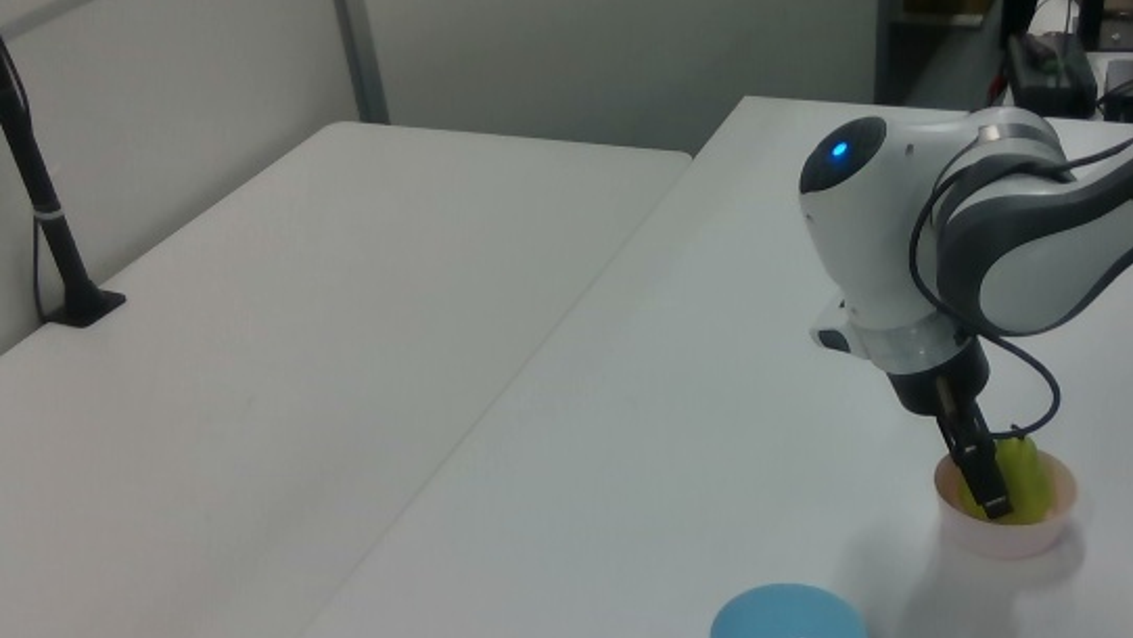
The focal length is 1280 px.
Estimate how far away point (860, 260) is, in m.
0.87
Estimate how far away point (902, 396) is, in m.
0.98
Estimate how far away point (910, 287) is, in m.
0.89
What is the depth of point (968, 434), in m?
0.98
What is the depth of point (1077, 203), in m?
0.77
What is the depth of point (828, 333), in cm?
98.6
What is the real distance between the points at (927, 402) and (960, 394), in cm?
2.6
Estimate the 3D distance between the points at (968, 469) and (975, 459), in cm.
1.0
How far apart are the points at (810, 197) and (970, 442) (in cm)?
23.8
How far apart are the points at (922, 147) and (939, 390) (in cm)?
19.5
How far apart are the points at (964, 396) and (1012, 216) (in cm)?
21.8
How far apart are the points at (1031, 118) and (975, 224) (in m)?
0.13
